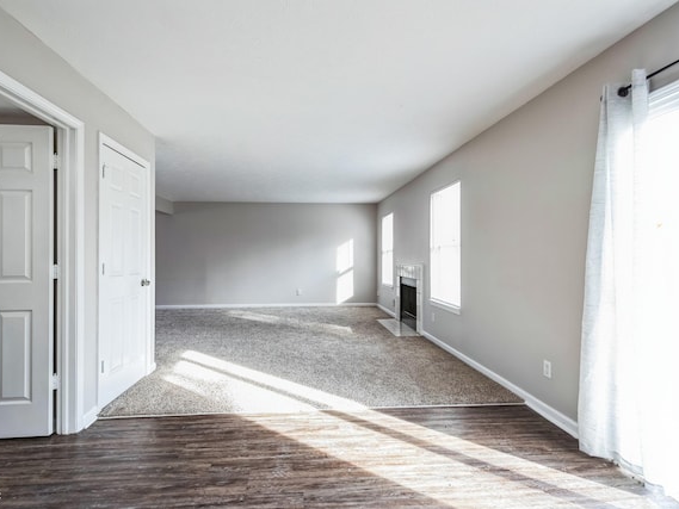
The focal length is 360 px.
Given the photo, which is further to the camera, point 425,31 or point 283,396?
point 283,396

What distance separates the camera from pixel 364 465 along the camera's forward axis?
2009mm

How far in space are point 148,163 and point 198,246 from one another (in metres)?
4.84

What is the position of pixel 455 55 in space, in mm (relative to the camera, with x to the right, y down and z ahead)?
(691, -1195, 2196)

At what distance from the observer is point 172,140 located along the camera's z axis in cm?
374

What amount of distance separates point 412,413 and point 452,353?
1730 millimetres

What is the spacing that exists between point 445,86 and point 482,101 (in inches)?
17.4

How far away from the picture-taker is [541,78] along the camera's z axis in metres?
2.49

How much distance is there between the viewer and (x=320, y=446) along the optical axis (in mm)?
2204

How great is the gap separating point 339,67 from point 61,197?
198 cm

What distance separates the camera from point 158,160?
4544 mm

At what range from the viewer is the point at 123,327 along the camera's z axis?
2.98 m

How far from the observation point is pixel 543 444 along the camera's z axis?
89.0 inches

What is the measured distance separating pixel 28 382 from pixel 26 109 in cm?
165

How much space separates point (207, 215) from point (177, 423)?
623cm

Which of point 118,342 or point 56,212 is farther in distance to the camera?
point 118,342

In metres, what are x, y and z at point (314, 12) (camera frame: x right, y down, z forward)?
(-0.13, -1.20, 1.78)

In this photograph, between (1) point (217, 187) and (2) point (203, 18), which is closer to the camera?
(2) point (203, 18)

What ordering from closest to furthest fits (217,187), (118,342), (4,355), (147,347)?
(4,355), (118,342), (147,347), (217,187)

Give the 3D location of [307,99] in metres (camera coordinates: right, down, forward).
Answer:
(-0.25, -1.20, 2.79)

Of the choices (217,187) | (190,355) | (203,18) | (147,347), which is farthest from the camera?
(217,187)

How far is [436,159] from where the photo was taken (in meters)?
4.60

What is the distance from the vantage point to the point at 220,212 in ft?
26.5
